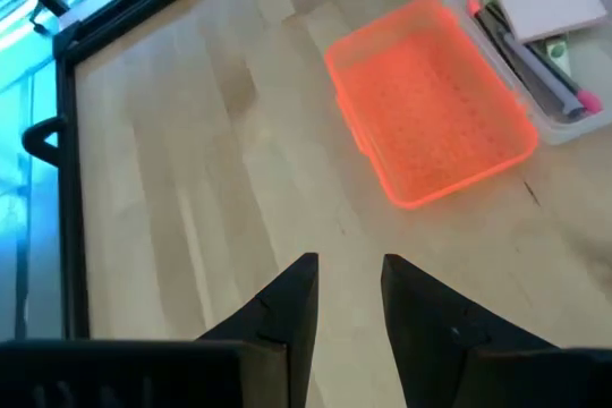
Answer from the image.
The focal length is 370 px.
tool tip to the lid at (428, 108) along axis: 11.4 inches
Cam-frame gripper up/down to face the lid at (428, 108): up
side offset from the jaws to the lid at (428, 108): 4.0 inches to the right
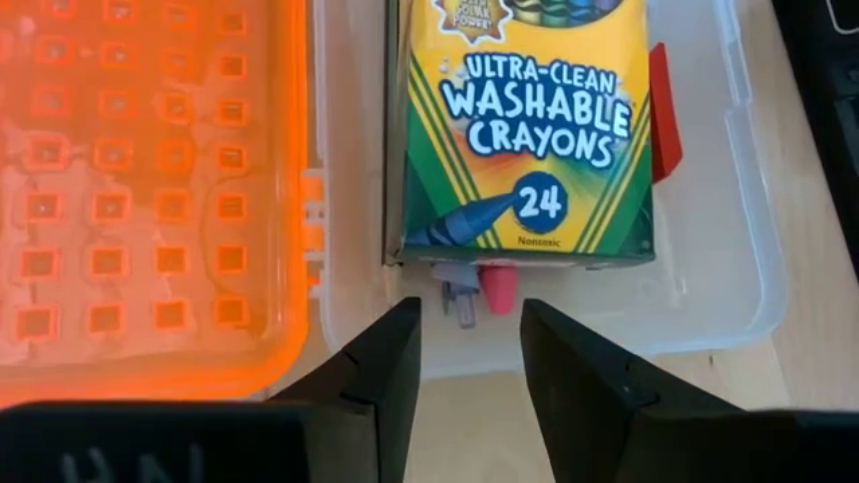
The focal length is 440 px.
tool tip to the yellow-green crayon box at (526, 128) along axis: 0.9 inches
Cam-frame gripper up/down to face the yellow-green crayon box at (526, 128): up
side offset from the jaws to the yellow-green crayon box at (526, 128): 0.6 inches to the right
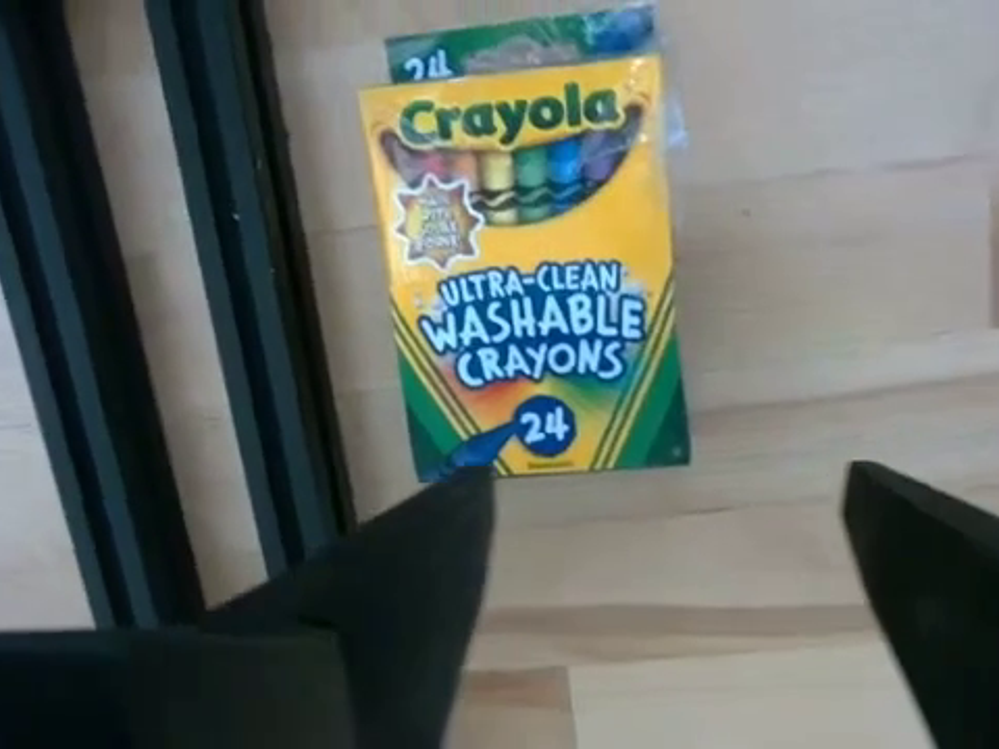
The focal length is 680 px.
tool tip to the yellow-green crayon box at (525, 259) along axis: 2.6 inches
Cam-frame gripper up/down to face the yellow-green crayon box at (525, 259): up
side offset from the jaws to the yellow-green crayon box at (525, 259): 1.1 inches to the left
